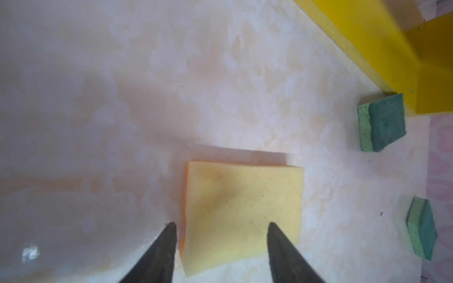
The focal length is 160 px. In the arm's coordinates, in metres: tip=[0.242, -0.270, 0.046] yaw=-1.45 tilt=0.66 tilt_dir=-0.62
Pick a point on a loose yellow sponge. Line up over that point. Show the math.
Loose yellow sponge: pixel (242, 215)
Going straight down, the gripper lands at: (206, 219)
Error right in the image ≈ 0.029 m
Error up in the image ≈ -0.003 m
Image right, in the arm's axes = (cos(yaw), sin(yaw)) = (cos(-1.45), sin(-1.45)) = (0.121, -0.993)
Image up, in the arm's axes = (-sin(yaw), cos(yaw)) = (0.993, 0.121)
Move = error right × image right + error up × image up = 0.029 × (0.121, -0.993) + (-0.003) × (0.993, 0.121) = (0.001, -0.029) m
Goal = tip + move = (0.242, -0.270) + (0.001, -0.029) = (0.243, -0.299) m
Length of the move = √(0.001² + (-0.029)²) = 0.029 m
Lined up to begin with (within 0.02 m)? 0.029 ≥ 0.02, so no
